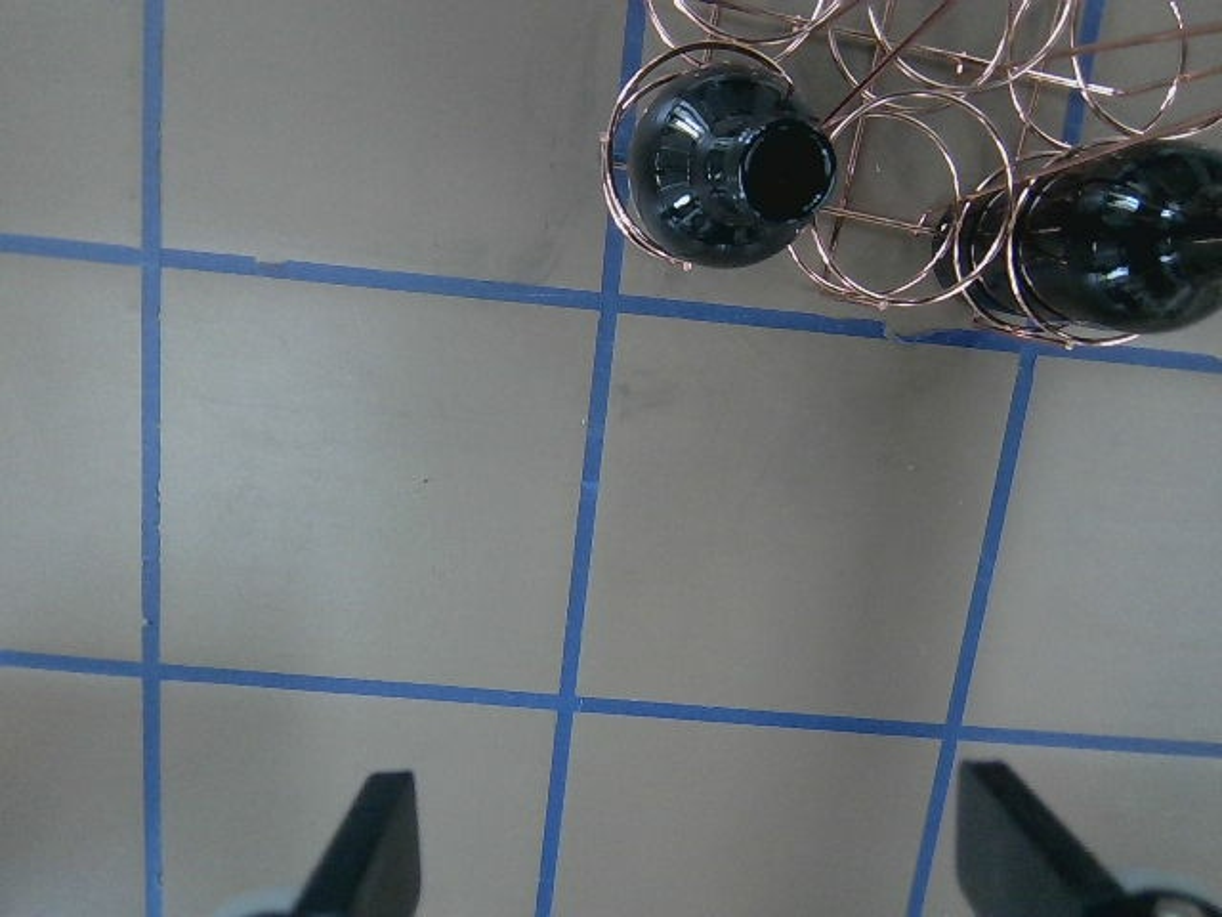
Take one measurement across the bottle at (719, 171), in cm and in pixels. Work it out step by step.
True size: about 6.9 cm
Edge pixels: (653, 238), (793, 98)
Size in pixels = sqrt((793 - 653)^2 + (238 - 98)^2) = 198 px
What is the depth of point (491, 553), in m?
0.513
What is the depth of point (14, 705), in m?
0.524
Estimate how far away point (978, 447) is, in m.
0.509
